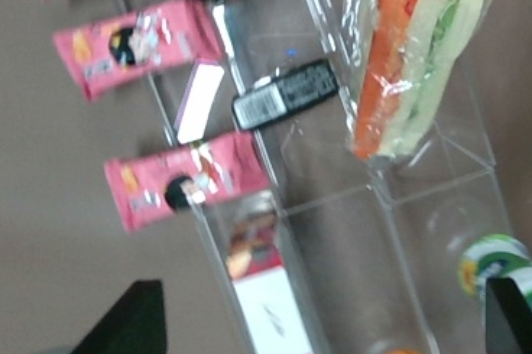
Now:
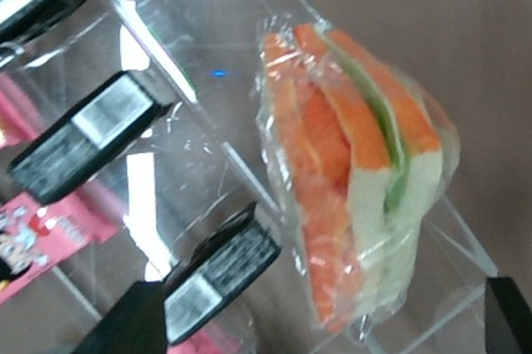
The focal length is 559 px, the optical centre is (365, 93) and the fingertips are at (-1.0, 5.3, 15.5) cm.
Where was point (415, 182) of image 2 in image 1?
[461, 11]
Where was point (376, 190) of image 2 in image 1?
[433, 12]
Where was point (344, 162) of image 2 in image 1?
out of view
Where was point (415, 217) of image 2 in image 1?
[450, 55]
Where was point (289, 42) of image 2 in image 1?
out of view
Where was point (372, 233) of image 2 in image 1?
[417, 64]
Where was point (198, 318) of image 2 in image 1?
[265, 116]
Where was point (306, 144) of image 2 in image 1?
out of view
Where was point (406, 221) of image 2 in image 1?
[444, 55]
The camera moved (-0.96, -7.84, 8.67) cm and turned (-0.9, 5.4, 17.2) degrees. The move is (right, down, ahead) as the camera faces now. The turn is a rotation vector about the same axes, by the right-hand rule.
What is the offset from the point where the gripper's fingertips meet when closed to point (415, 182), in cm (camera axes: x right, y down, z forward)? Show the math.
Match in image 1: (461, 11)
Lens distortion: small
Without the rotation = (461, 11) rotated by (0.9, -5.4, -17.2) degrees = (379, -14)
Parallax in y = -14 − 182 = -196 px
Pixels from centre = -14 − 93 = -107 px
Depth = (focal length × move down − pixels from centre × move ahead) / parallax = (559 × (-7.84) − (-107) × 8.67) / (-196) = (-4382.56 − (-927.69)) / (-196) = -3454.87 / (-196) = 17.6 cm
Right of the camera = (x − centre x) × depth / focal length = (415 − 365) × 17.6 / 559 = 1.6 cm
Down from the camera = (y − centre y) × depth / focal length = (182 − 93) × 17.6 / 559 = 2.8 cm
From the fingertips = (right, down, depth) − fingertips = (1.6, 2.8, 17.6) − (-1.0, 5.3, 15.5) = (2.6, -2.5, 2.1) cm
Between the fingers? no
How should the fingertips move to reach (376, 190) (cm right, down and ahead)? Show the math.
Match in image 1: (433, 12)
Lens distortion: small
Without the rotation = (433, 12) rotated by (0.9, -5.4, -17.2) degrees = (353, -5)
Parallax in y = -5 − 190 = -195 px
Pixels from centre = -5 − 93 = -98 px
Depth = (focal length × move down − pixels from centre × move ahead) / parallax = (559 × (-7.84) − (-98) × 8.67) / (-195) = (-4382.56 − (-849.66)) / (-195) = -3532.9 / (-195) = 18.1 cm
Right of the camera = (x − centre x) × depth / focal length = (376 − 365) × 18.1 / 559 = 0.4 cm
Down from the camera = (y − centre y) × depth / focal length = (190 − 93) × 18.1 / 559 = 3.1 cm
From the fingertips = (right, down, depth) − fingertips = (0.4, 3.1, 18.1) − (-1.0, 5.3, 15.5) = (1.4, -2.2, 2.6) cm
Between the fingers? no
